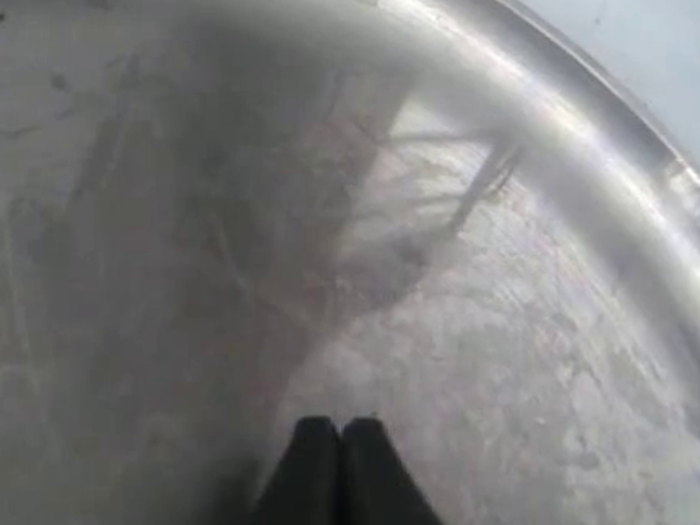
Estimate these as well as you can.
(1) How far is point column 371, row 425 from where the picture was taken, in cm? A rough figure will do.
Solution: Roughly 11 cm from the viewpoint.
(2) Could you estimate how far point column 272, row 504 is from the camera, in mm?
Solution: Somewhere near 91 mm.
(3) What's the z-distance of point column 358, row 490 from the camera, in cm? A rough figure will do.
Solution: Roughly 9 cm from the viewpoint.
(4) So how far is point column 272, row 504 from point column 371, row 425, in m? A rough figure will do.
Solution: My estimate is 0.03 m.
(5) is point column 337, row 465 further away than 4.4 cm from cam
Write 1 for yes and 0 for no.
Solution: 1
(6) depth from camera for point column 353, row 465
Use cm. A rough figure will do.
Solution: About 10 cm.
